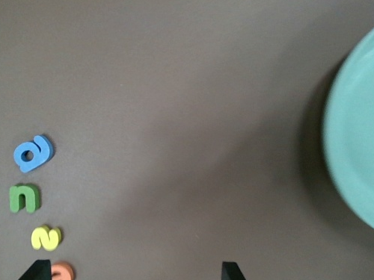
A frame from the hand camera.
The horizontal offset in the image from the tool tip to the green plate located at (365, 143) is 19.0 centimetres to the right.
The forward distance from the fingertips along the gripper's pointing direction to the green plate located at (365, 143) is 8.9 centimetres.
